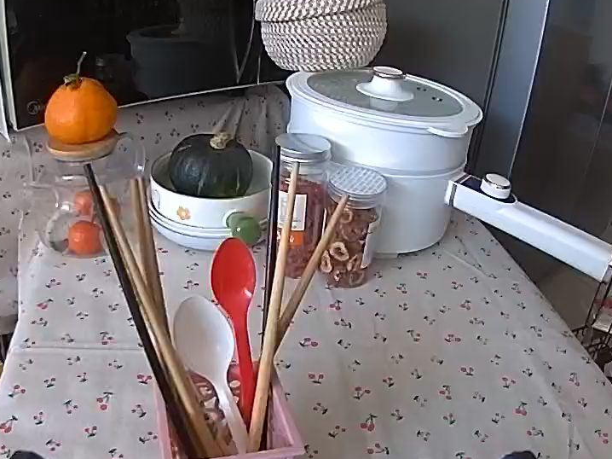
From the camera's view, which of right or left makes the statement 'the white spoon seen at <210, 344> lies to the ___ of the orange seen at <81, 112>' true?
Right

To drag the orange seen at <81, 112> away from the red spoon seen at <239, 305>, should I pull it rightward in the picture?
No

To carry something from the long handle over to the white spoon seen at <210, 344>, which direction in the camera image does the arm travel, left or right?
Left

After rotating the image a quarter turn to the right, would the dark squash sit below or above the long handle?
Above

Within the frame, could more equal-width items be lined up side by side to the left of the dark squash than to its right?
No

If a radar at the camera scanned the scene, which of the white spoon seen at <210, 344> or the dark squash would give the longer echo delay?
The dark squash

